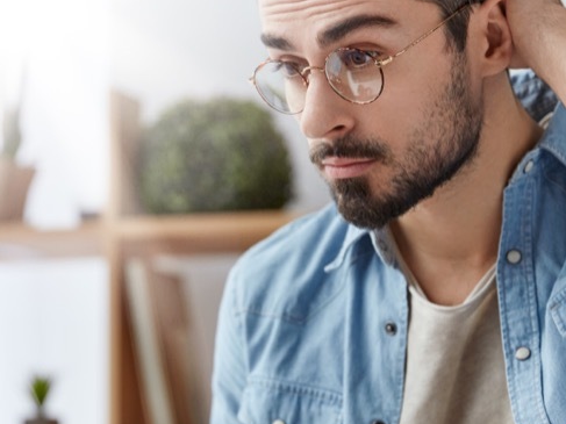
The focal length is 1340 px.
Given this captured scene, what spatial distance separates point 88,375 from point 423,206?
1.51 m

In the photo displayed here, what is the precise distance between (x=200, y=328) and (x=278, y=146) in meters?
0.45

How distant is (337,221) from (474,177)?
0.69ft

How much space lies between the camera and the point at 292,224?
1.80m

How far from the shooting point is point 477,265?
5.37 ft

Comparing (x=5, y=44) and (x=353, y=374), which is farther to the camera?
(x=5, y=44)

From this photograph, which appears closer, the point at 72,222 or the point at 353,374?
the point at 353,374

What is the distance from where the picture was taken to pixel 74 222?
2.92 meters

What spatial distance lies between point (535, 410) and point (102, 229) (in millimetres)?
1320

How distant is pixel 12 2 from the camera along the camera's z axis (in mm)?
3048

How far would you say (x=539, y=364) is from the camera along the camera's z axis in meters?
1.50

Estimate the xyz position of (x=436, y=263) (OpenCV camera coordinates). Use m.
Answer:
(0.19, 0.06, 1.67)

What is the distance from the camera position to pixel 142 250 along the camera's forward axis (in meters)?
2.64

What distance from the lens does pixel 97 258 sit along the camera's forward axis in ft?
9.32

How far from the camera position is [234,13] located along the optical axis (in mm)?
2912

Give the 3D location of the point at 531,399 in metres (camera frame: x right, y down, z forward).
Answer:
(0.27, 0.20, 1.48)

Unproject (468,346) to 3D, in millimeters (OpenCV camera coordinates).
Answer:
(217, 158, 1581)

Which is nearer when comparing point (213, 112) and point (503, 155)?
point (503, 155)

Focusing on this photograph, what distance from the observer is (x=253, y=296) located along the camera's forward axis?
1697 mm

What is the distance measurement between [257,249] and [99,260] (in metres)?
1.22

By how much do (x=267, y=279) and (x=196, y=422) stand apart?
100 centimetres
